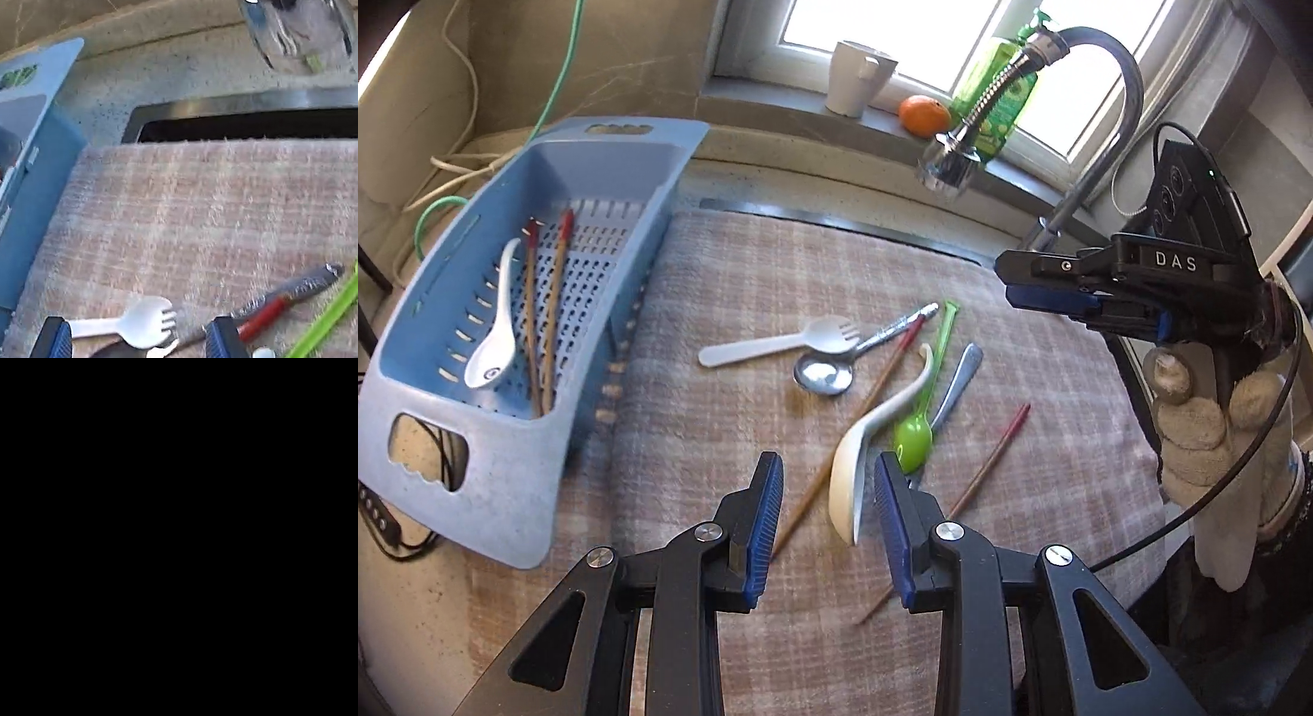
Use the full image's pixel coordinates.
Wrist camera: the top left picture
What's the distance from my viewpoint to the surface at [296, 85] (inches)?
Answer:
Depth: 12.8 inches.
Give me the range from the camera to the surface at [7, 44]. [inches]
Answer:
The camera is 21.3 inches from the surface at [7, 44].
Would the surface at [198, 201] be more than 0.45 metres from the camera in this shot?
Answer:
No.
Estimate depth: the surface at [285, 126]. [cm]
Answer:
Roughly 31.5 centimetres from the viewpoint.
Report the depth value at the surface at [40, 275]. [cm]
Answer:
30.9 centimetres from the camera.
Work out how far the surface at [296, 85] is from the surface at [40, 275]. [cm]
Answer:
Straight line: 25.4 centimetres.
